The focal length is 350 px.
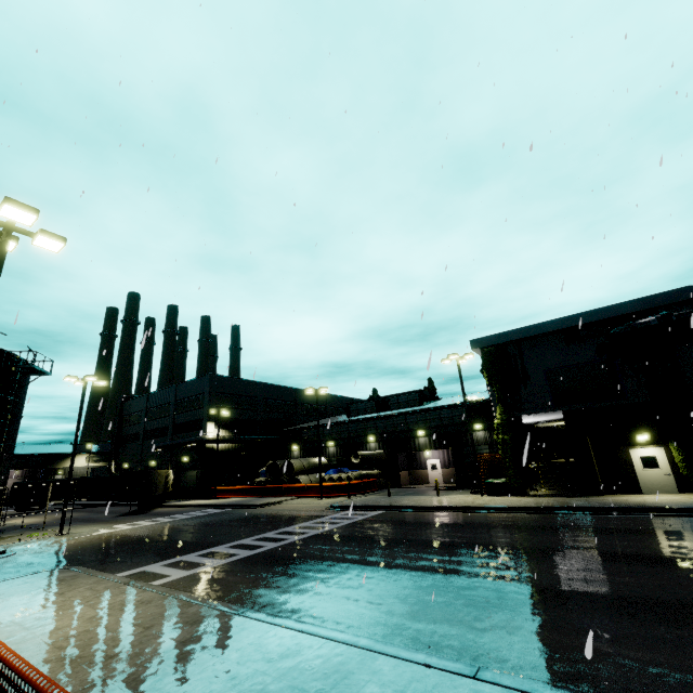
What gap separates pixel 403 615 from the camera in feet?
24.2

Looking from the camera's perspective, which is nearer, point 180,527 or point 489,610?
point 489,610

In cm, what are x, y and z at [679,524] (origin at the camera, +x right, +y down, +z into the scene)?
(1262, 675, 1313)

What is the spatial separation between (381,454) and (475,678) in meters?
33.7

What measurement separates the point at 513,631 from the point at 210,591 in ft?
25.8

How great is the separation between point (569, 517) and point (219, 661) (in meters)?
16.4

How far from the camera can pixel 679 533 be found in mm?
11969

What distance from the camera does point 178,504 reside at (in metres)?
35.6

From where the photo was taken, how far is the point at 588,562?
9.76 meters

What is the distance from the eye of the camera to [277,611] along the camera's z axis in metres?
8.10

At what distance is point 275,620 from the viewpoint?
22.7 feet

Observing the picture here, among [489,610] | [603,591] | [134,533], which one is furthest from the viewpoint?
[134,533]

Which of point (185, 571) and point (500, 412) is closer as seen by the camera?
point (185, 571)

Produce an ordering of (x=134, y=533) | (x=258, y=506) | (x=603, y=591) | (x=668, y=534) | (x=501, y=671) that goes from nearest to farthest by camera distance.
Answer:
(x=501, y=671) < (x=603, y=591) < (x=668, y=534) < (x=134, y=533) < (x=258, y=506)

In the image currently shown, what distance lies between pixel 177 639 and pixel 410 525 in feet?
41.1

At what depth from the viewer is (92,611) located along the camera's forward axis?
27.0ft

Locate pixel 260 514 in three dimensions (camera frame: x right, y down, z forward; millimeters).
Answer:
(-6180, 12088, 24875)

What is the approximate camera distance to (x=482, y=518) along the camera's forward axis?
56.9ft

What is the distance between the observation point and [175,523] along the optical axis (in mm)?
23797

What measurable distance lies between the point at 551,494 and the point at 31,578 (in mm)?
25944

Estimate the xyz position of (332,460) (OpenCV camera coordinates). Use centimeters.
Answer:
(-166, 1399, 4244)

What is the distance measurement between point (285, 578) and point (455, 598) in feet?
16.6

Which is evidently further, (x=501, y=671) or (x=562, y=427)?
(x=562, y=427)
